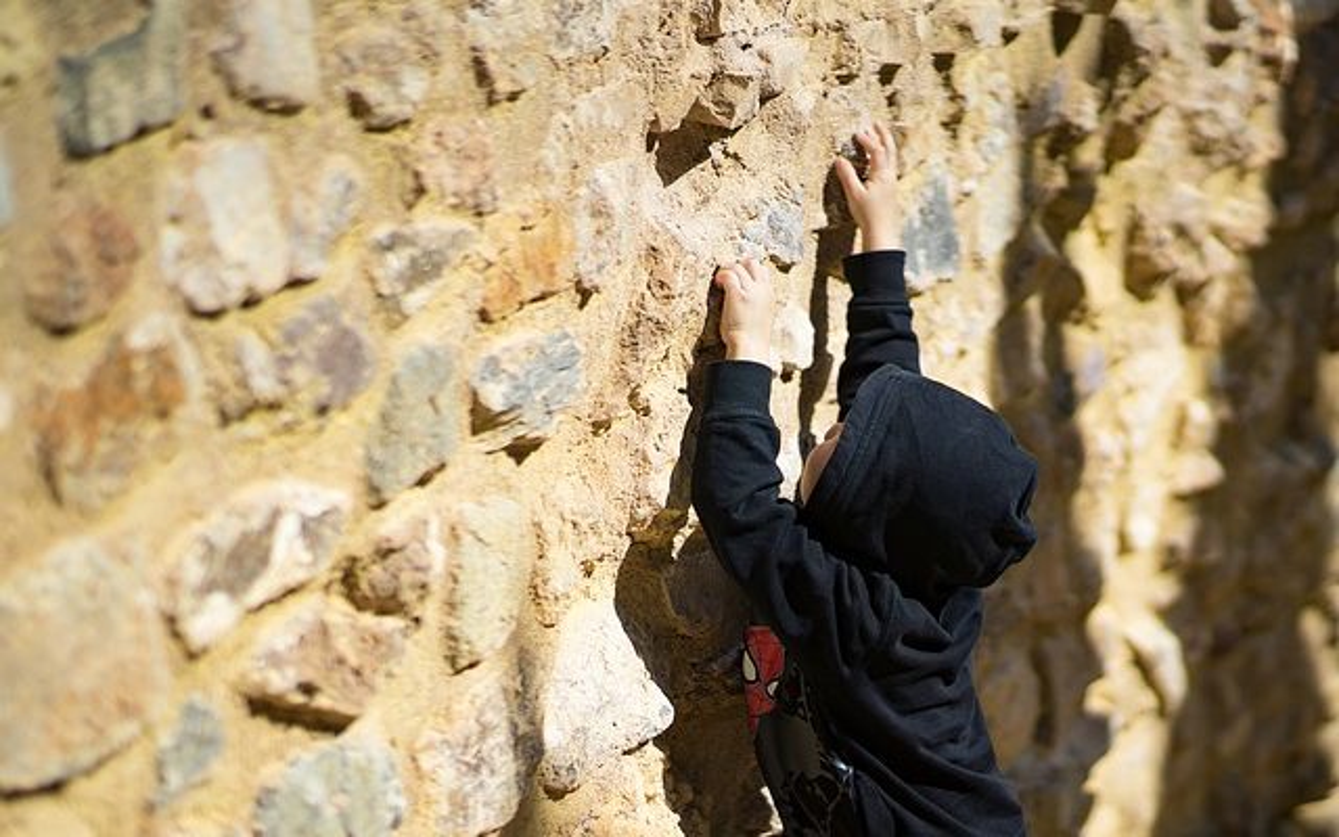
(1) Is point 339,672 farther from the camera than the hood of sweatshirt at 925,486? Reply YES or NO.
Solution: NO
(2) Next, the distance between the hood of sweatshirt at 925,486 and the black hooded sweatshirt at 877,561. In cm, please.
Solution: 9.2
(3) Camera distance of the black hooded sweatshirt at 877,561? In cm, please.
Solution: 239.5
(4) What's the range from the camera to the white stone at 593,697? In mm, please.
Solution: 2313
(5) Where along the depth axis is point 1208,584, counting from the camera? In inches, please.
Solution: 129.6
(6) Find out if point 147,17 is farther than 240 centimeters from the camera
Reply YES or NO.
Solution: NO
